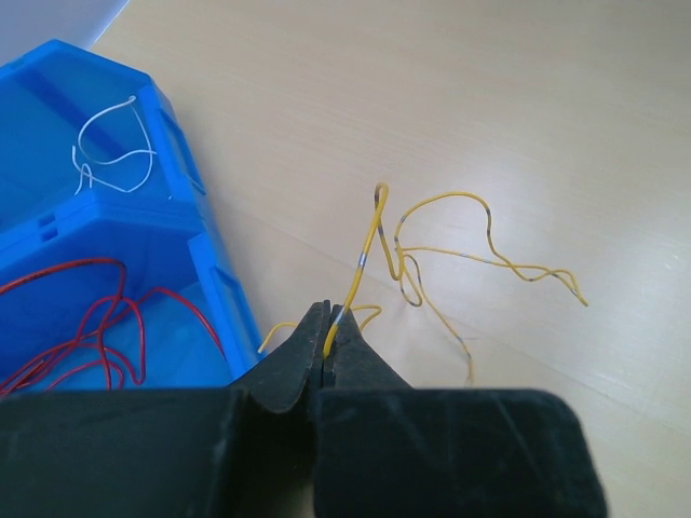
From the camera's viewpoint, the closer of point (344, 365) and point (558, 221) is point (344, 365).
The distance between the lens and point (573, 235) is 291 millimeters.
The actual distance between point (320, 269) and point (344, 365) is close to 229 millimeters.
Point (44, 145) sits 340 millimeters from the camera.
